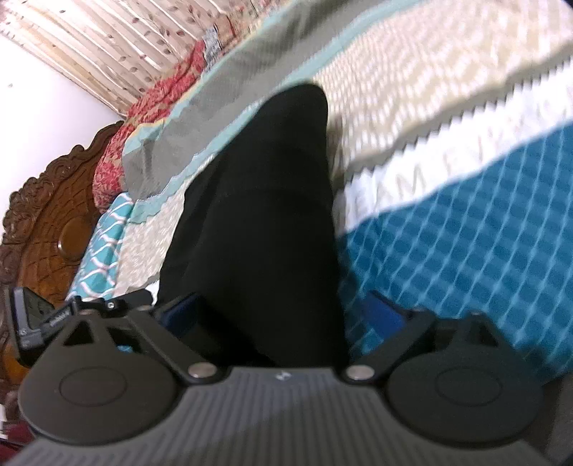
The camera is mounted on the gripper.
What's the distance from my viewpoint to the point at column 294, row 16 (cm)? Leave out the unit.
42.7

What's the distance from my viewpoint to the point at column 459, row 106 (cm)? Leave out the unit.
13.6

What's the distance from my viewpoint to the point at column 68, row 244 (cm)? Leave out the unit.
80.8

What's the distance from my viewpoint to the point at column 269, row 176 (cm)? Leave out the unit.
14.7

